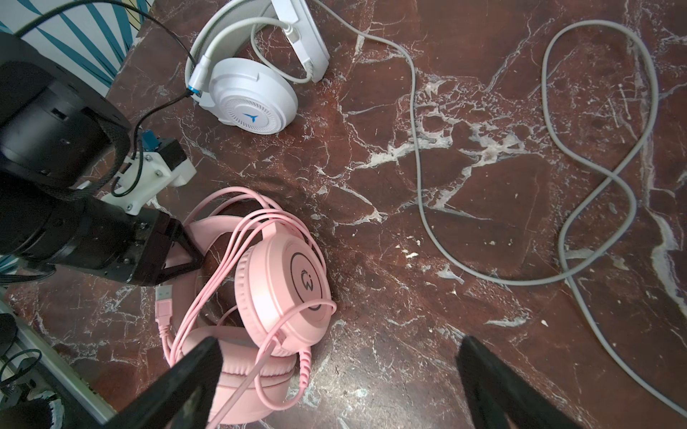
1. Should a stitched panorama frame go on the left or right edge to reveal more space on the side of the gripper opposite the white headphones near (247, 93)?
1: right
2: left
1
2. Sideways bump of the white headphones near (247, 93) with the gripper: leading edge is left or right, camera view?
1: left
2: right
1
